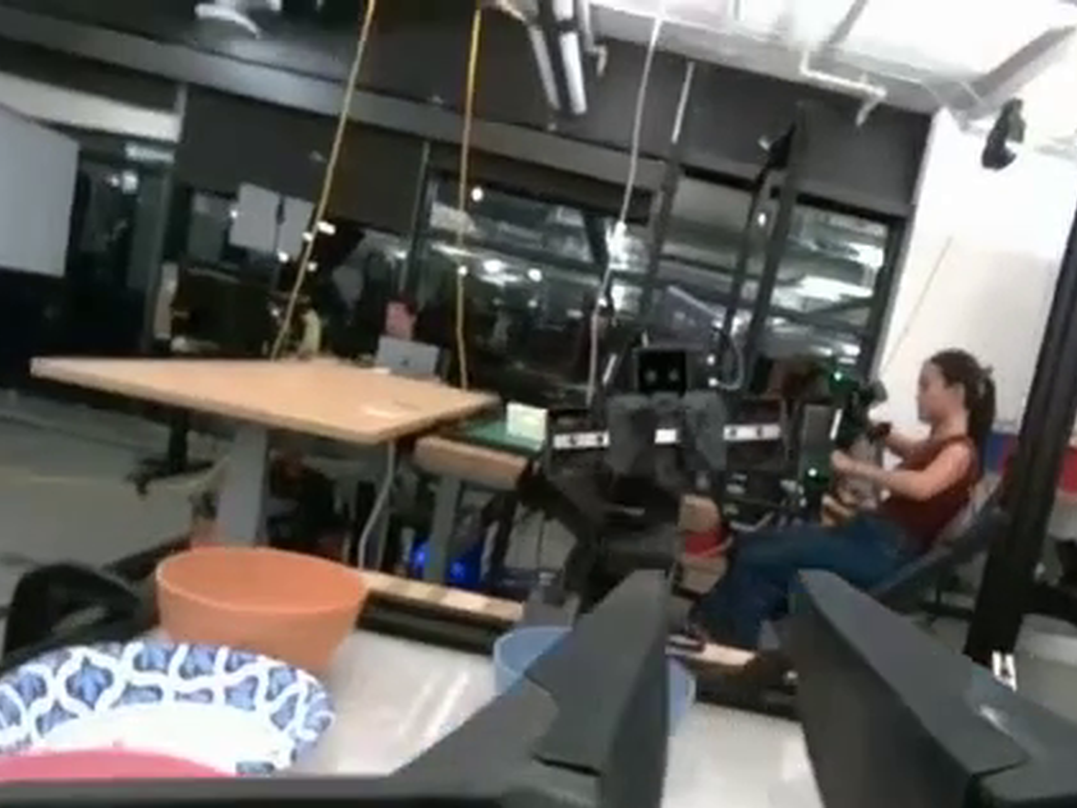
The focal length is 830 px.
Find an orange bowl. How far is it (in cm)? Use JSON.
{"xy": [282, 584], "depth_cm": 73.8}
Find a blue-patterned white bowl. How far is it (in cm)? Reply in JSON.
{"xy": [211, 704], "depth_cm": 54.7}
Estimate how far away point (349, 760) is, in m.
0.570
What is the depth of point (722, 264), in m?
4.697
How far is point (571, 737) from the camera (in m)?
0.064
